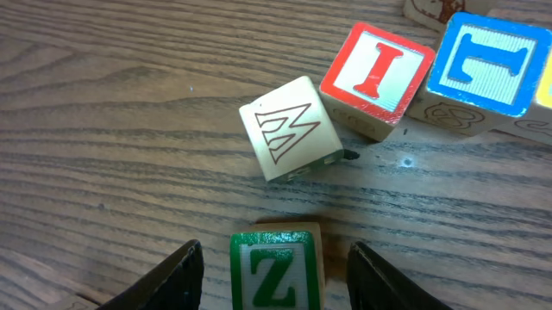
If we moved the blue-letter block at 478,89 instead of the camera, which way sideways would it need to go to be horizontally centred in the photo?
Left.

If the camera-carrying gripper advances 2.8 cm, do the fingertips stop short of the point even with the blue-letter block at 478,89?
No.

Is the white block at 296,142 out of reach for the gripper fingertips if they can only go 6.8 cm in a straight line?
No.

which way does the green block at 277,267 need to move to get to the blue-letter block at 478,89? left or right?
Right.

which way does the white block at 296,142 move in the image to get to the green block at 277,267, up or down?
Down.

